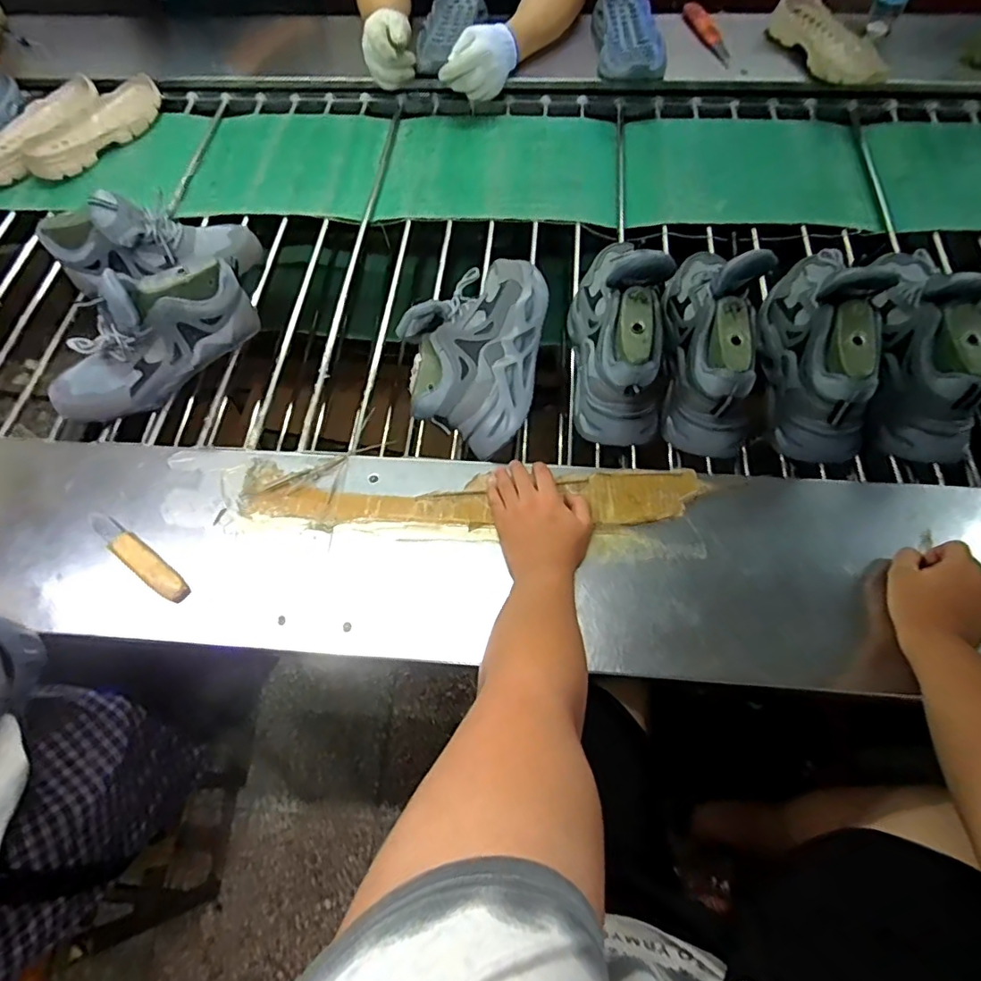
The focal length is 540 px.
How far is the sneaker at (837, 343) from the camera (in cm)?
66.5
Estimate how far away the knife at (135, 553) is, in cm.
62.2
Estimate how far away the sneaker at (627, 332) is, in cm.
67.9
